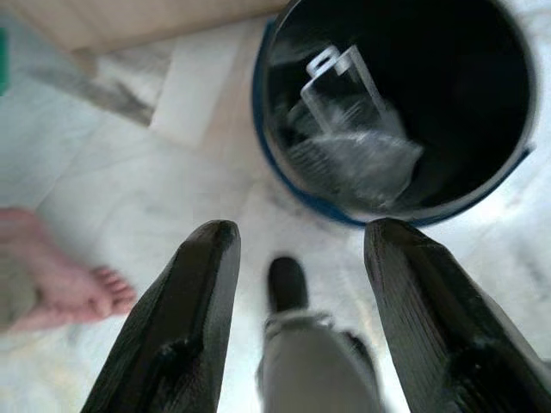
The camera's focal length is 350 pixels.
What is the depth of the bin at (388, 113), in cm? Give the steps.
True size ≈ 29.6 cm
Edges: (253, 113), (535, 113)
Apparent size = 535 - 253 = 282 px
Distance = focal length * true size / apparent size = 350 * 29.6 / 282 = 36.7 cm
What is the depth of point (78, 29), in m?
0.56
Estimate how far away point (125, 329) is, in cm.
6.2
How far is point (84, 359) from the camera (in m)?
0.61
